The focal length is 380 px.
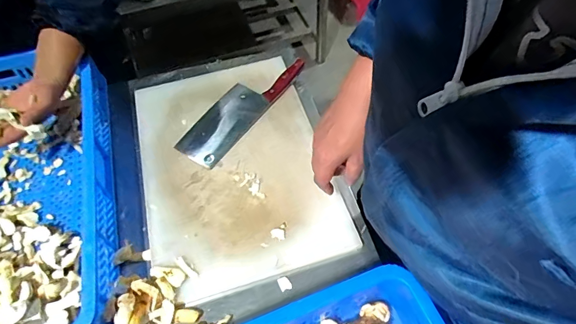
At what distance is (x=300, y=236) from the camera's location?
0.59 metres

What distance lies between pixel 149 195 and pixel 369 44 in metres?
0.43

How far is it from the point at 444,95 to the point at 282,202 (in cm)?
45.1

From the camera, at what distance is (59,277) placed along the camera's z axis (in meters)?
0.55

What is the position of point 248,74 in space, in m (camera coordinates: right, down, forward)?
(-0.082, -0.181, 0.784)

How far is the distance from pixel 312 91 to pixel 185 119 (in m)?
1.11

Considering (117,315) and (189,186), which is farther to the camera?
(189,186)

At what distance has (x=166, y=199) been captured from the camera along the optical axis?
637mm

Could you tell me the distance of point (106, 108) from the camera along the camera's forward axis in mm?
762

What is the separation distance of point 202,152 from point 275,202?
0.17 metres

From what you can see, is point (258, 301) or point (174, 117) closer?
point (258, 301)

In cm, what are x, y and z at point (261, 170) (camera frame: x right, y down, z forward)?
(-4.6, 1.5, 65.4)

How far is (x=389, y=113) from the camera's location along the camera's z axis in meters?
0.27

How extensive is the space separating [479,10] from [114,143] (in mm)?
731

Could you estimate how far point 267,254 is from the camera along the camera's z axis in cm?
57.5

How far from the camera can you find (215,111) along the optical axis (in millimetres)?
739

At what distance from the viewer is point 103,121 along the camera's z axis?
0.75 metres

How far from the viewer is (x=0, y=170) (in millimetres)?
673

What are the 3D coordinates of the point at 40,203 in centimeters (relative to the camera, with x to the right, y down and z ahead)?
(-42.7, 7.2, 65.3)

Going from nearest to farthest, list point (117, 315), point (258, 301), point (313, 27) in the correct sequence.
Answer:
point (117, 315)
point (258, 301)
point (313, 27)

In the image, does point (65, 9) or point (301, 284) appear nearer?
point (301, 284)

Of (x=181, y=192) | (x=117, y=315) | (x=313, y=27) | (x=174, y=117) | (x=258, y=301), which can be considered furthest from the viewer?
(x=313, y=27)

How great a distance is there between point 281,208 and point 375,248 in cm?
16.1
